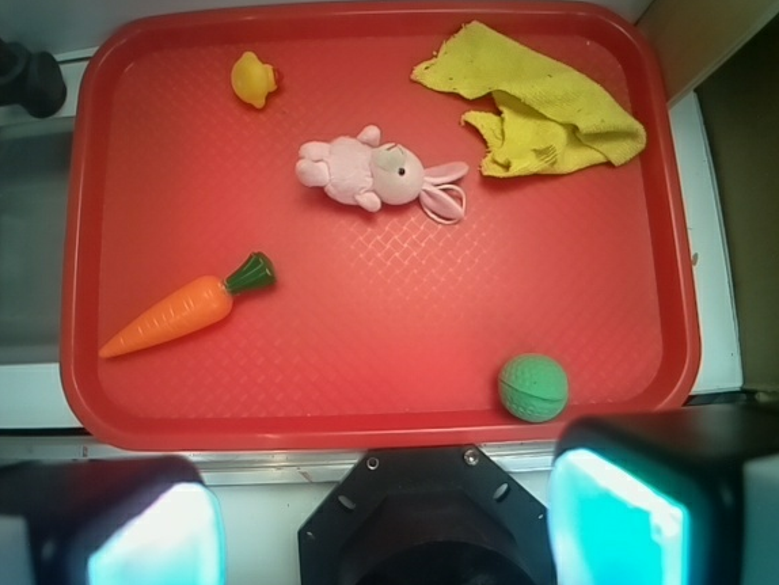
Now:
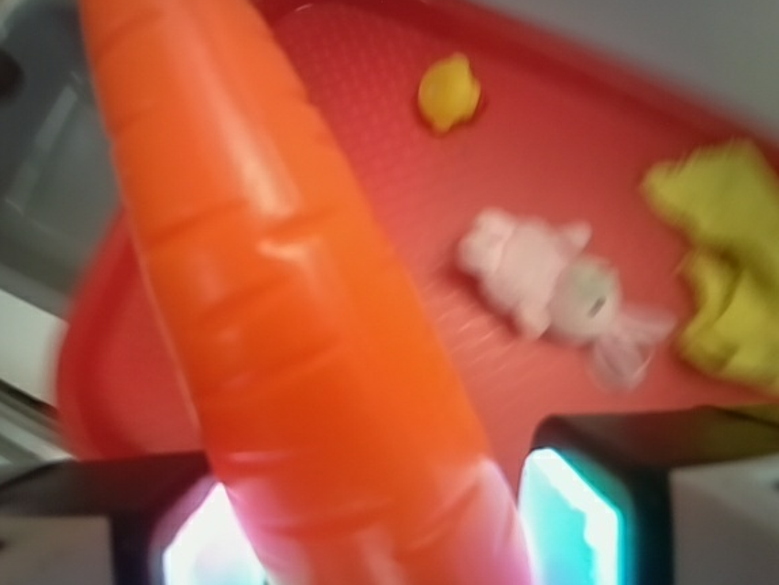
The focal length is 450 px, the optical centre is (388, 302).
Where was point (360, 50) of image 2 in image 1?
[182, 78]
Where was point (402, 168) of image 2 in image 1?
[246, 145]
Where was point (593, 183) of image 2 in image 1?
[380, 97]
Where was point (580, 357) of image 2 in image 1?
[420, 211]
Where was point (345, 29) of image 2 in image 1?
[166, 67]
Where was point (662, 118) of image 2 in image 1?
[408, 32]
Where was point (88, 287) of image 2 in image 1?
[65, 318]
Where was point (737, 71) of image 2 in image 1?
out of view
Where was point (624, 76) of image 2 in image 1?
[368, 16]
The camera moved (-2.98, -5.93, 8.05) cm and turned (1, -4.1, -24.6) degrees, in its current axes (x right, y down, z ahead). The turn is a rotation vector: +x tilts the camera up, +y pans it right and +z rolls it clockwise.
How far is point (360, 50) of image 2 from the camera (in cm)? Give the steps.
Same point in image 1: (182, 78)
Lens distortion: too large to triangulate
Estimated depth ≈ 22.8 cm
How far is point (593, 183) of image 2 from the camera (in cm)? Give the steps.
Same point in image 1: (380, 97)
Lens distortion: small
With the camera's turn undone = (380, 97) rotated by (-1, 4.1, 24.6) degrees = (496, 127)
Shift in x = 496 - 593 = -97 px
Pixels from centre = 496 - 388 = 108 px
Depth = (focal length × move right - pixels from centre × move ahead) / shift = (450 × (-2.98) - 108 × 8.05) / (-97) = (-1341 - 869.4) / (-97) = -2210.4 / (-97) = 22.8 cm
